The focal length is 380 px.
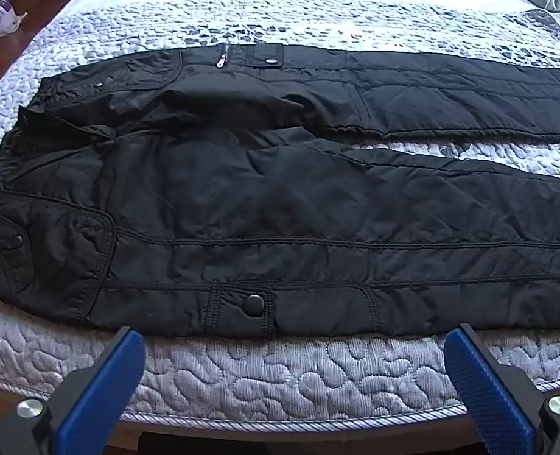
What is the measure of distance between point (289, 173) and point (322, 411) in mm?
228

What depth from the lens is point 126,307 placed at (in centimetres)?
30.8

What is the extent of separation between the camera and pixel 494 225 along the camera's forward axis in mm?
355

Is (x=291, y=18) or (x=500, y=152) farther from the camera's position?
(x=291, y=18)

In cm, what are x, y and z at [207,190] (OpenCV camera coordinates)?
(-7.2, -3.6, 36.4)

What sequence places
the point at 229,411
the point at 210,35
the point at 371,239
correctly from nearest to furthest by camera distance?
the point at 229,411 → the point at 371,239 → the point at 210,35

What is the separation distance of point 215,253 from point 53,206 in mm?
191

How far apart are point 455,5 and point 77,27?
864mm

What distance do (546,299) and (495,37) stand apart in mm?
585

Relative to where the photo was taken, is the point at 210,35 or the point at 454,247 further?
the point at 210,35

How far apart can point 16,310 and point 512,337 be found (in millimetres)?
500

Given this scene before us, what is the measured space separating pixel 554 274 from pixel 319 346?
0.267 meters

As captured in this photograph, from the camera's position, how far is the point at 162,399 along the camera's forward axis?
28.4cm

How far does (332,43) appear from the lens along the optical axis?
0.560m

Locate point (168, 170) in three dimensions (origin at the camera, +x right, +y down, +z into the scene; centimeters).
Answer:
(-11.4, -5.8, 36.9)

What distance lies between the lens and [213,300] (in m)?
0.316

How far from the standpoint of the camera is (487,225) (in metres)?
0.355

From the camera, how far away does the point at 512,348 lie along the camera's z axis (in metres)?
0.298

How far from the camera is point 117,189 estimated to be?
1.177 feet

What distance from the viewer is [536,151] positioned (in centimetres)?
42.1

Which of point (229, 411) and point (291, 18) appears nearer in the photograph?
point (229, 411)

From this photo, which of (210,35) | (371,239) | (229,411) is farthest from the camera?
(210,35)

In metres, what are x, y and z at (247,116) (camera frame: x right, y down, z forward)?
(-0.037, -0.123, 0.404)
